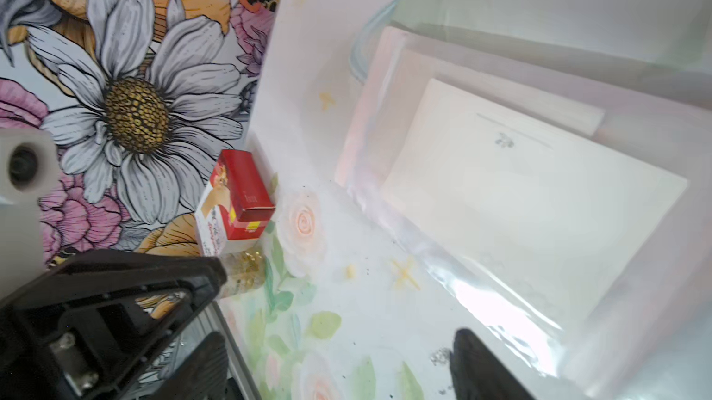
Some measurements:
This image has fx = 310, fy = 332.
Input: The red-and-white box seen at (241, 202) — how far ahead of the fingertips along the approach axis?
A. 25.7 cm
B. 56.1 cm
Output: A
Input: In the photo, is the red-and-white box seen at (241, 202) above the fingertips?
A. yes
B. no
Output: A
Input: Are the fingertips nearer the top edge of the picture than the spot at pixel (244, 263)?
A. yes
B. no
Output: B
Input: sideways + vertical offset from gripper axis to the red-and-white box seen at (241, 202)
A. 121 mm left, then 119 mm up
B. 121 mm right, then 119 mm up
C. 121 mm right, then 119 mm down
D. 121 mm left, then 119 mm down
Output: D
